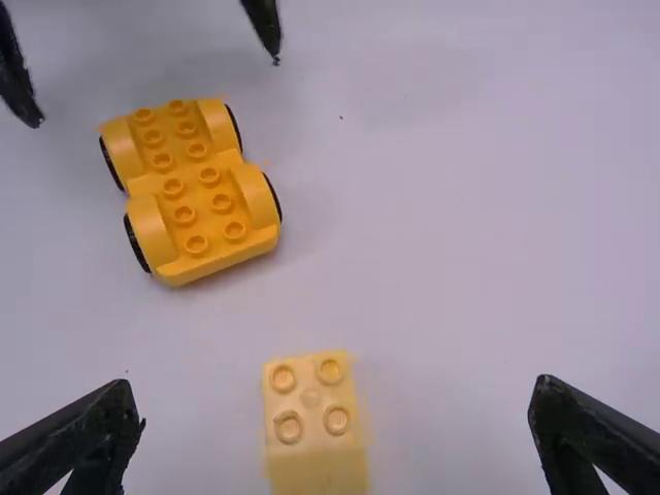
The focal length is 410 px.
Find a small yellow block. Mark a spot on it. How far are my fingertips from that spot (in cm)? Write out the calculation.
Where the fingertips would meet: pixel (334, 400), depth ≈ 9.5 cm
Small yellow block: pixel (315, 434), depth ≈ 12.7 cm
Ahead = object depth - fingertip depth = 12.7 - 9.5 = 3.2 cm
Right of the fingertips ≈ -0.6 cm
Down from the fingertips ≈ 2.3 cm
Distance = √(ahead² + right² + down²) = √(3.2² + (-0.6)² + 2.3²) = 4.0 cm
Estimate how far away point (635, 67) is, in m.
0.290
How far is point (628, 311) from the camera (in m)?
0.185
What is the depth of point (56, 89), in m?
0.230
